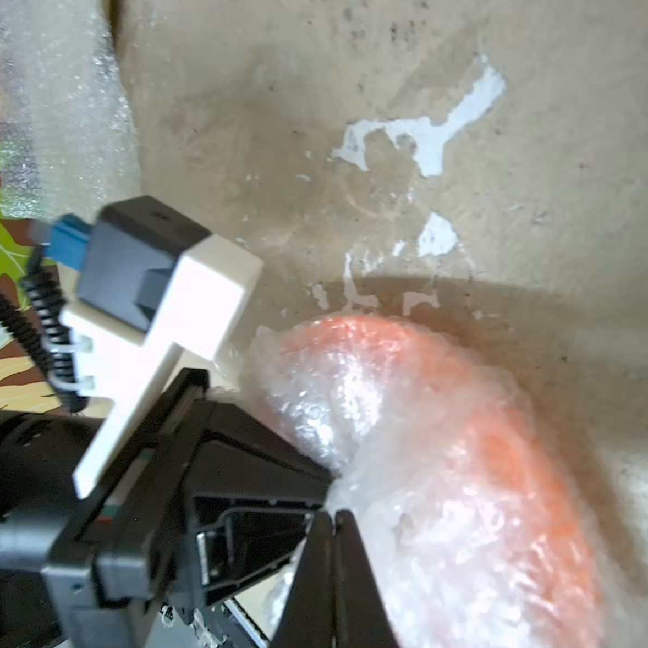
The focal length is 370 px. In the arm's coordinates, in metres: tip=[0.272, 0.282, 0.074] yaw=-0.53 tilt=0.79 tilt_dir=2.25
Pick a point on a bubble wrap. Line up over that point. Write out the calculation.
Bubble wrap: at (62, 70)
Spot straight below the gripper: (447, 437)
Offset right in the picture ≈ -0.328 m
Offset up in the picture ≈ 0.192 m
Picture right, in the arm's axes = (cos(yaw), sin(yaw)) = (cos(-0.53), sin(-0.53)) = (0.863, -0.506)
Picture up, in the arm's axes = (-sin(yaw), cos(yaw)) = (0.506, 0.863)
Move = offset right * picture right + offset up * picture up = -0.328 * (0.863, -0.506) + 0.192 * (0.506, 0.863) = (-0.186, 0.332) m
Goal = tip + move = (0.272, 0.282) + (-0.186, 0.332) = (0.086, 0.614) m
Distance to move = sqrt((-0.186)^2 + 0.332^2) = 0.381 m
Lined up before moving (within 0.02 m)? 0.381 >= 0.02, so no
